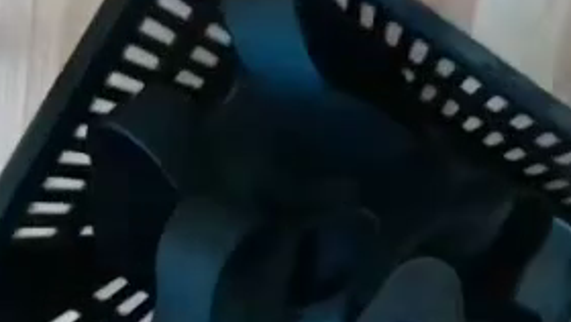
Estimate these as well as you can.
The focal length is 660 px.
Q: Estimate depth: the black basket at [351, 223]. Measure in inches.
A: It's about 6.3 in away.
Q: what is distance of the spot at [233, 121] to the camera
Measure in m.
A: Estimated at 0.157 m.
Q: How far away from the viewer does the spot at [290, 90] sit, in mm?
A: Looks like 147 mm.
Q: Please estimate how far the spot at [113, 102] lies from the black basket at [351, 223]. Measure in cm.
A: About 6.1 cm.
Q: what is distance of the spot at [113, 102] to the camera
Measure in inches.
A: Roughly 6.3 in.
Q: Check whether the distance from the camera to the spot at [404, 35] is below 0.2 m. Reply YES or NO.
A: YES
